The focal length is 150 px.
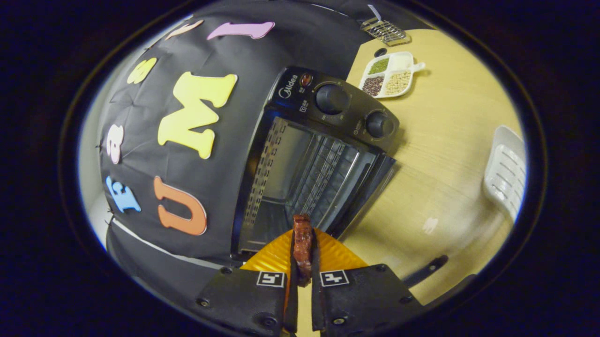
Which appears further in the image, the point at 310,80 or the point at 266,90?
the point at 266,90

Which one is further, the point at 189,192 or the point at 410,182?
the point at 189,192

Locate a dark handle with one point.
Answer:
(424, 269)

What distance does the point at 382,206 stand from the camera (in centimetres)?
20.2

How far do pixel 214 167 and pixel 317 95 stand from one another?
0.500 m

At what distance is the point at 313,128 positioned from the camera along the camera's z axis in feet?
0.490

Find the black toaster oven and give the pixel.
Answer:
(309, 159)

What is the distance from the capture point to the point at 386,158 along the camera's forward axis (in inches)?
7.31

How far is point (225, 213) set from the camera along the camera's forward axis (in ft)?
1.731

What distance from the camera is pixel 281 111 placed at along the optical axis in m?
0.134

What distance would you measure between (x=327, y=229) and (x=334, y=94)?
0.223 meters

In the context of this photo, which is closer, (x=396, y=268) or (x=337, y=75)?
(x=396, y=268)

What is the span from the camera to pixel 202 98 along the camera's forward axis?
1.323ft

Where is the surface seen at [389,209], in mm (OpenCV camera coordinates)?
(124, 65, 189)

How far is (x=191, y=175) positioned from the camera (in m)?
0.472

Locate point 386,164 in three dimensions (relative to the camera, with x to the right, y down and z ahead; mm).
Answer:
(113, -10, 185)

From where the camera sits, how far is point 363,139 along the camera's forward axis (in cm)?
16.6

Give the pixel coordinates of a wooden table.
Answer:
[445, 154]

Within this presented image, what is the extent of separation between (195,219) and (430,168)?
2.571 feet

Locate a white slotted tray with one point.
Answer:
[506,173]

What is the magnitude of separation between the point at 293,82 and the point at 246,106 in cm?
40.9
